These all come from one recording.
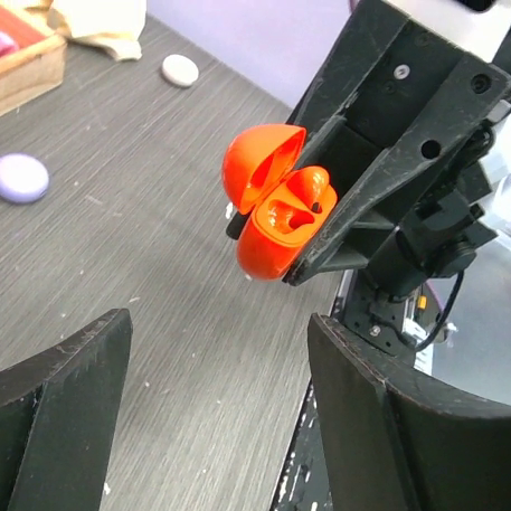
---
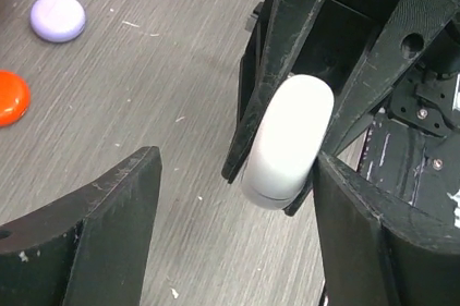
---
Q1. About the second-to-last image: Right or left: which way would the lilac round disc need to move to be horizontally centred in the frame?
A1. Right

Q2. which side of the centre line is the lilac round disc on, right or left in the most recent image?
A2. Left

